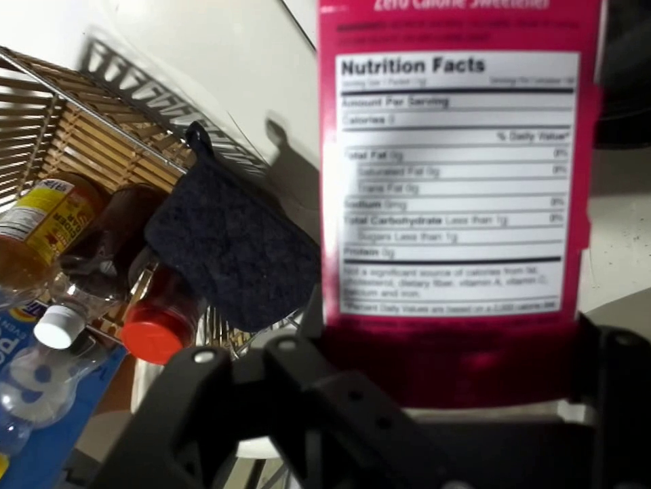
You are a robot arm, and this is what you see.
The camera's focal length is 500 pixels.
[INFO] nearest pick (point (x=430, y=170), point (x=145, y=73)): point (x=430, y=170)
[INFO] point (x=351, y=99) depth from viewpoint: 117 millimeters
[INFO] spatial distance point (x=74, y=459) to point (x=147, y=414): 976 millimeters
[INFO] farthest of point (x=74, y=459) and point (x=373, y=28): point (x=74, y=459)
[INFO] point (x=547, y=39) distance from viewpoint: 111 millimeters
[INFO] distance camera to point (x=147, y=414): 95 millimeters
